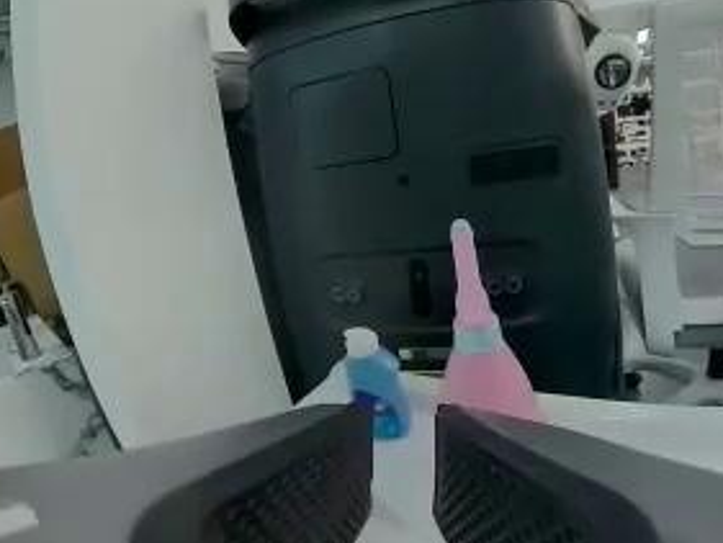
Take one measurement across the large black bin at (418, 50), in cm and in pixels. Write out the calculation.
Physical size ≈ 51.0 cm
Opposite edges: (259, 180), (600, 142)
Size in the image = √((600 - 259)² + (180 - 142)²) = 343 px
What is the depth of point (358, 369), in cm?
33.5
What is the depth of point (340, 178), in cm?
53.9
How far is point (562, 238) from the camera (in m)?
0.498
